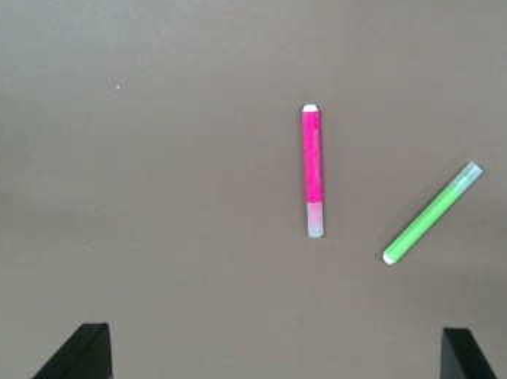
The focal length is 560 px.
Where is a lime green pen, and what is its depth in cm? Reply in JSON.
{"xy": [446, 199], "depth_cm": 55.5}
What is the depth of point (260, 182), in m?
0.574
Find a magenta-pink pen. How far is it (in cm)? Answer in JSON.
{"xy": [310, 112], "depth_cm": 55.2}
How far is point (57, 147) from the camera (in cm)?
58.3
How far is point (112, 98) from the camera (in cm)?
57.3
